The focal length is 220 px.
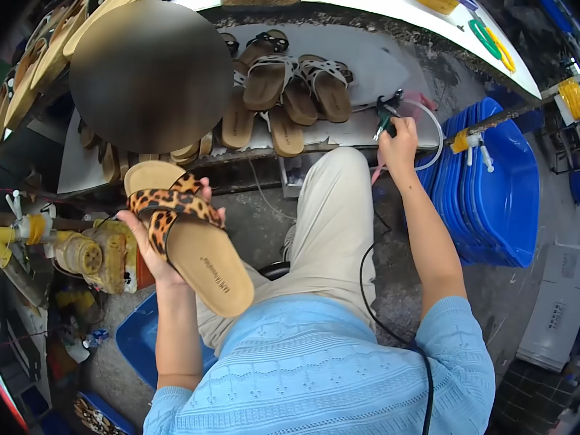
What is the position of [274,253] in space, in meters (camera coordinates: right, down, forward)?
(-0.067, 0.158, 0.974)

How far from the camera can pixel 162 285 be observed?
253 mm

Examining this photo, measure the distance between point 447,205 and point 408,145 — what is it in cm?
40.7

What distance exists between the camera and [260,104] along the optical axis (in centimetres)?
40.7

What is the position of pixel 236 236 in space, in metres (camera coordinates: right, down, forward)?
(-0.232, 0.080, 0.954)

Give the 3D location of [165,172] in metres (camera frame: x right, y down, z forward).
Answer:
(-0.163, -0.059, 0.255)

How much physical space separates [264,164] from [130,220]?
0.72 m

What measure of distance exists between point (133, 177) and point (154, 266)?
0.12 metres

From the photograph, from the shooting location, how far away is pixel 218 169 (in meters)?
0.82

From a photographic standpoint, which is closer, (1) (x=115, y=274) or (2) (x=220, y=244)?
(2) (x=220, y=244)

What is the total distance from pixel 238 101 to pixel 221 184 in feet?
1.49

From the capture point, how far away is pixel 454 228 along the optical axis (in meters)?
0.61

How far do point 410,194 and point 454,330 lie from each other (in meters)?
0.25

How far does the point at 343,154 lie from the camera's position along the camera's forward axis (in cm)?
49.0

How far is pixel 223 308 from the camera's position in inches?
9.83

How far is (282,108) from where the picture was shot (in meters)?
0.49

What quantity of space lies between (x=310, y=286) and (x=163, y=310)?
280mm

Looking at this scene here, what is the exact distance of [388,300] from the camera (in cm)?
100.4

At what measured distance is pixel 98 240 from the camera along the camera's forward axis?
51.8 cm
